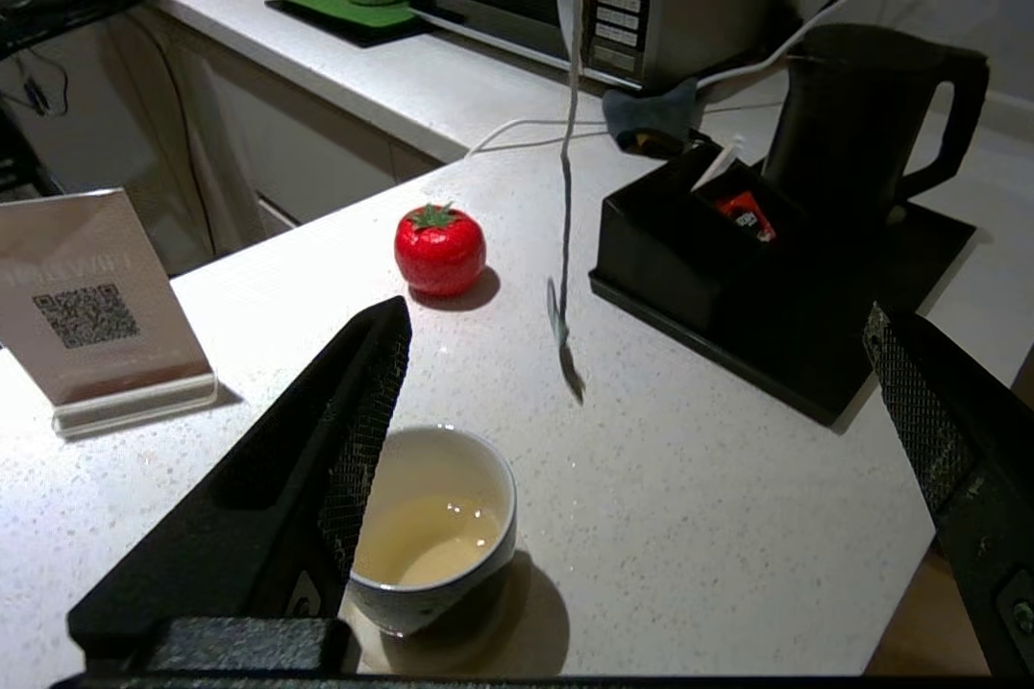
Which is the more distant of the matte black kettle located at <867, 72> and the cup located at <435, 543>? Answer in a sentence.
When the matte black kettle located at <867, 72> and the cup located at <435, 543> are compared by camera distance, the farther is the matte black kettle.

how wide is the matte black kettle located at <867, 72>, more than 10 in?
No

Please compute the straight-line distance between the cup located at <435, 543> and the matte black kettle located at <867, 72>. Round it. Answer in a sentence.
From the cup located at <435, 543> to the matte black kettle located at <867, 72> it is 48 cm.

